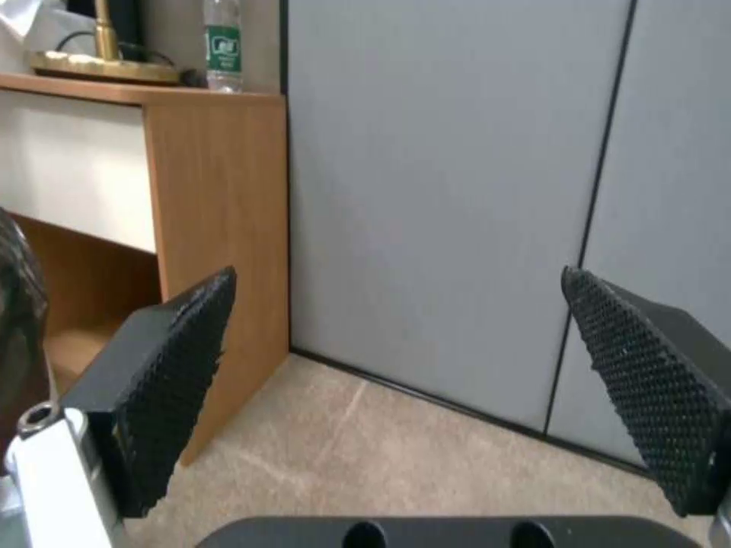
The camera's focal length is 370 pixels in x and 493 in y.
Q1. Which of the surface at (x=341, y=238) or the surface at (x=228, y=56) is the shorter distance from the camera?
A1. Looks like the surface at (x=228, y=56).

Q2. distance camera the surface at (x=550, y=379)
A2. Approximately 706mm.

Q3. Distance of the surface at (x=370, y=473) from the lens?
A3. About 631mm.

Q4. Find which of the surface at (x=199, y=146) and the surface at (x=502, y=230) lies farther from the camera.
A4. My answer is the surface at (x=502, y=230).

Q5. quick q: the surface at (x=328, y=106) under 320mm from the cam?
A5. Nope

